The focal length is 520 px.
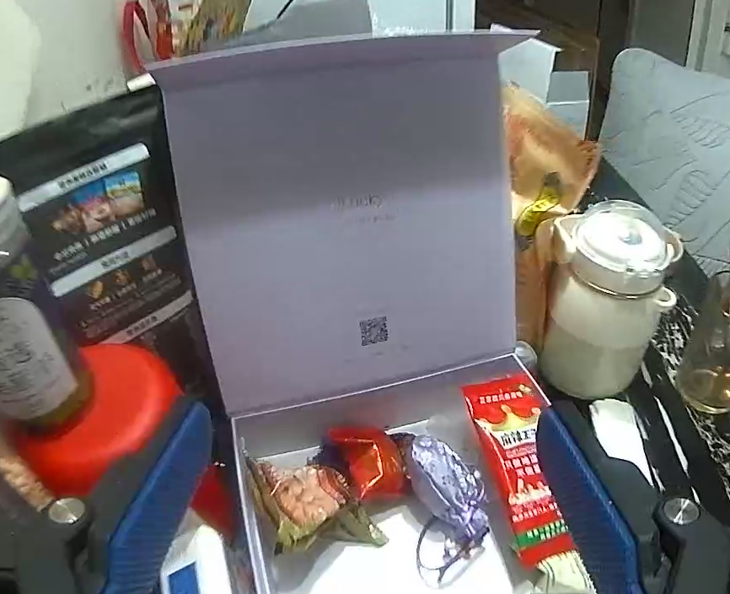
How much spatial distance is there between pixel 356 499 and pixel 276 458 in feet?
0.278

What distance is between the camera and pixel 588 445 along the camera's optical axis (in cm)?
9.7

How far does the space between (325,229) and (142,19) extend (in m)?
0.608

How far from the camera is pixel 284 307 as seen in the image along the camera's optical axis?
33.5 centimetres

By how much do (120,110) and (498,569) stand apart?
1.244ft

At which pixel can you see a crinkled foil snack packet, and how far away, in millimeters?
[308, 494], 305 millimeters

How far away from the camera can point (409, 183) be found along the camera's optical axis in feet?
1.085

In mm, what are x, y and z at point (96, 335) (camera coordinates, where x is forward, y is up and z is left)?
(288, -25, 165)

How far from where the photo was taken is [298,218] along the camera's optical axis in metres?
0.321

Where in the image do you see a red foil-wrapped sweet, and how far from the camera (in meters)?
(367,460), 0.348 meters

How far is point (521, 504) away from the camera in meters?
0.303

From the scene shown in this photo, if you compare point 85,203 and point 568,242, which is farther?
point 568,242

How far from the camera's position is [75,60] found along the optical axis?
1.721 ft

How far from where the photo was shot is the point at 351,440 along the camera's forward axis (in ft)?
1.186

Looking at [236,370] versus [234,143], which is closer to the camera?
[234,143]

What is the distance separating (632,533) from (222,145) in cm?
29.1

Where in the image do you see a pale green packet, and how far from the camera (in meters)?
(566, 582), 0.276 meters

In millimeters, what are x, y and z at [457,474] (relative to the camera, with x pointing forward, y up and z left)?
(327, -119, -61)

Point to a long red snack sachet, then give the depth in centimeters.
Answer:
(519, 472), 31.7 centimeters

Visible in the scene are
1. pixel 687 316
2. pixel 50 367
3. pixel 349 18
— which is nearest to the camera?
pixel 50 367

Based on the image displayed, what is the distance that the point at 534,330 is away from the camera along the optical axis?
0.408 m

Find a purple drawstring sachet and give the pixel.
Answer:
[448, 485]
